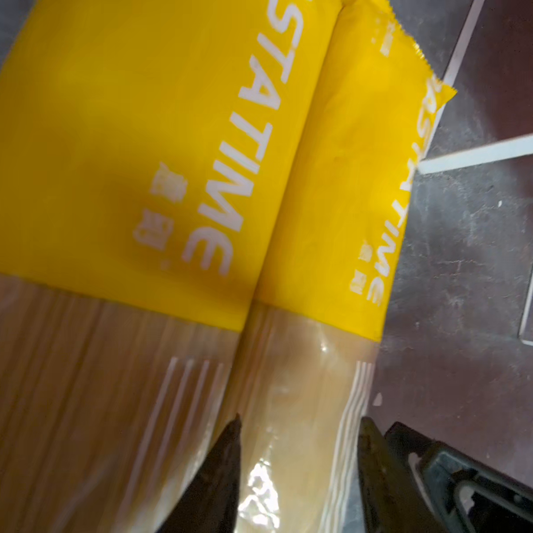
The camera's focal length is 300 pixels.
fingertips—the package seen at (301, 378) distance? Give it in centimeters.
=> The package seen at (301, 378) is 2.4 centimetres away.
